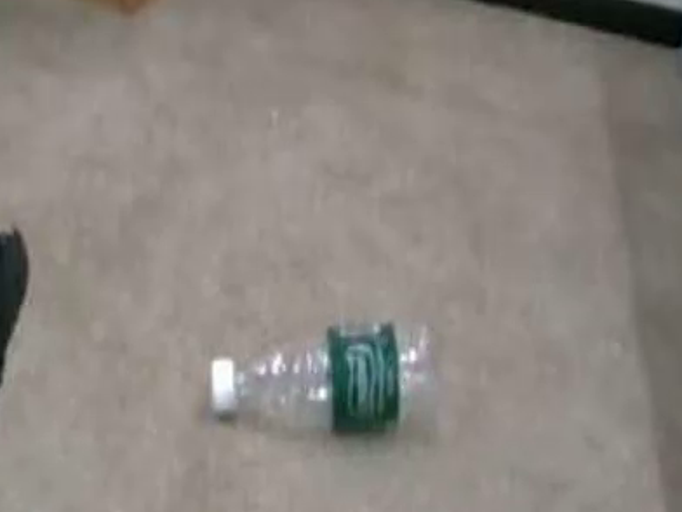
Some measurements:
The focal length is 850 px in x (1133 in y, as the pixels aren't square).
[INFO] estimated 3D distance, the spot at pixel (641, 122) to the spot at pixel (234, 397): 75.2 centimetres
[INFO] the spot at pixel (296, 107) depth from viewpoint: 107.5 centimetres
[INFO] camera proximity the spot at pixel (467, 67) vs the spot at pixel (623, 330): The spot at pixel (623, 330)
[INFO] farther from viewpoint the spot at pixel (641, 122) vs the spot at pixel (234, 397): The spot at pixel (641, 122)
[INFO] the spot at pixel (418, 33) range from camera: 129.6 centimetres
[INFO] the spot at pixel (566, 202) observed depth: 100.1 centimetres
